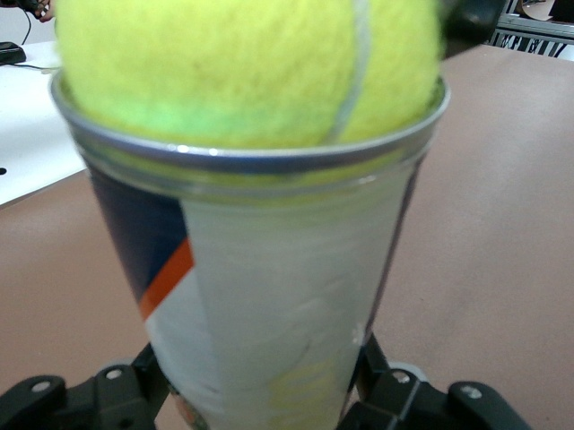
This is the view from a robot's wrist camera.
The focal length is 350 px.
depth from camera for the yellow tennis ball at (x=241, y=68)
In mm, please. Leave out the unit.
54
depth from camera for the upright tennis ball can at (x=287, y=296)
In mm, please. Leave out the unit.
77
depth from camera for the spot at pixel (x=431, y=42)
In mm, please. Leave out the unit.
63
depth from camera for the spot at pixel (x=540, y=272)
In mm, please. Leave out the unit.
318
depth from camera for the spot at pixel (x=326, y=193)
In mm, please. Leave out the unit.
65
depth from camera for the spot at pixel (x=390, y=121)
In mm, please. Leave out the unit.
66
